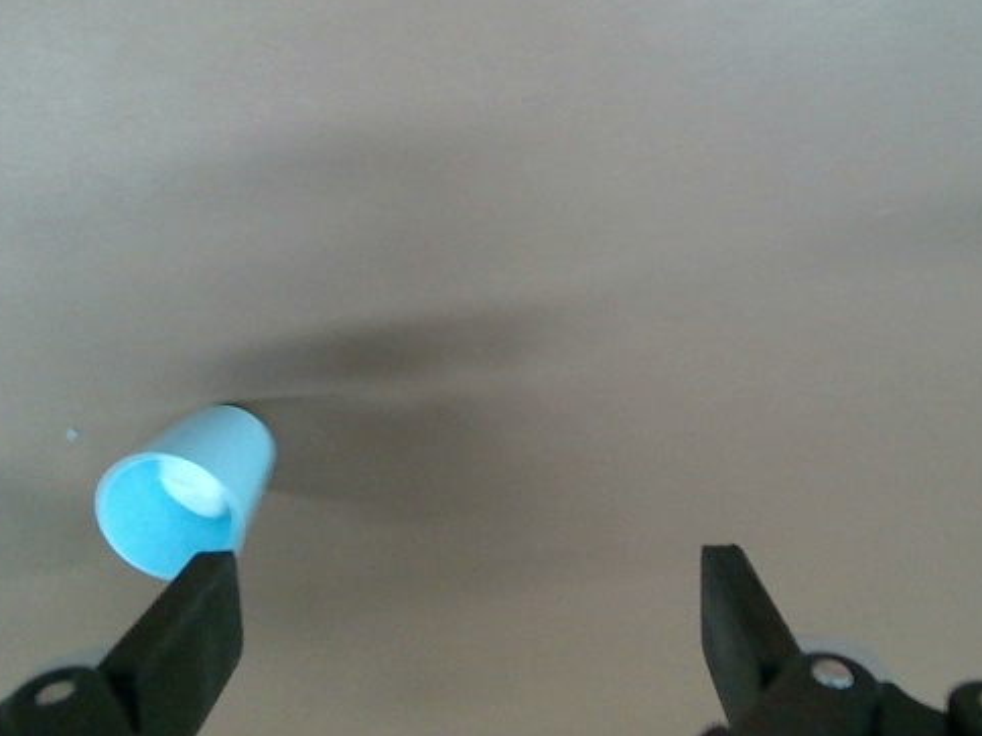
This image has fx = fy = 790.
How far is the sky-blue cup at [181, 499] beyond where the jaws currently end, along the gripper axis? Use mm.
About 285 millimeters
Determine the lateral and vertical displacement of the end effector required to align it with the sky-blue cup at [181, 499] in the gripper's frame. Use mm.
Left 188 millimeters; down 108 millimeters
